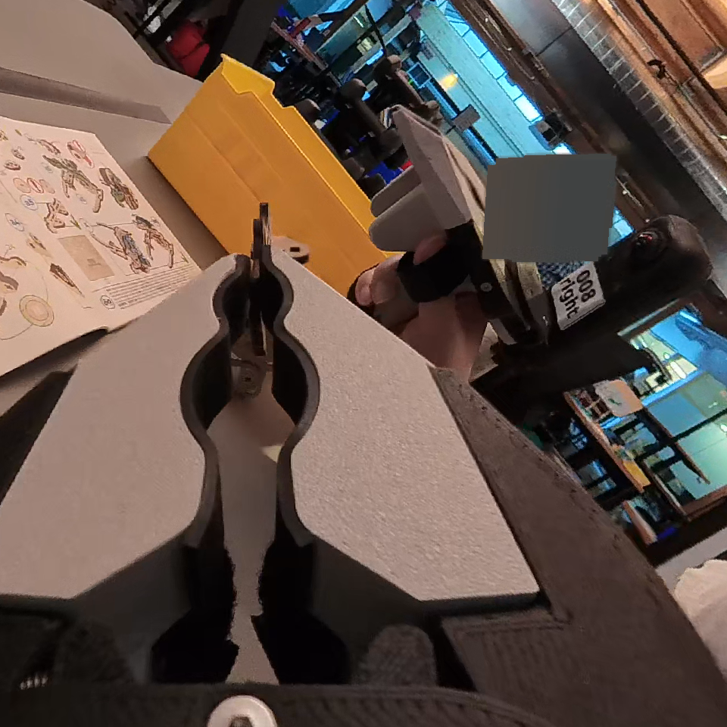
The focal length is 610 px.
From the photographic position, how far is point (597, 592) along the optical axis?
0.237 feet

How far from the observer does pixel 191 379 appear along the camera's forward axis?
9.2 centimetres

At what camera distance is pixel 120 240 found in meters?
0.34

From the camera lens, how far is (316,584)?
7.4 cm

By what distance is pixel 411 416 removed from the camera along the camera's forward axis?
0.09 meters

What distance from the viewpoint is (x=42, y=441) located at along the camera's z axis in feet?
0.26

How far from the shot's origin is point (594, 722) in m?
0.06

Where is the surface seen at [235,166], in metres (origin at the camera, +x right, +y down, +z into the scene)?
(-0.103, -0.158, 0.464)

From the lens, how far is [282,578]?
10.73 inches

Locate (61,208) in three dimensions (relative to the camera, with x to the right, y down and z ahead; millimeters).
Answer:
(-164, -84, 302)

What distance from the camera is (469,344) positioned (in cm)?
36.9
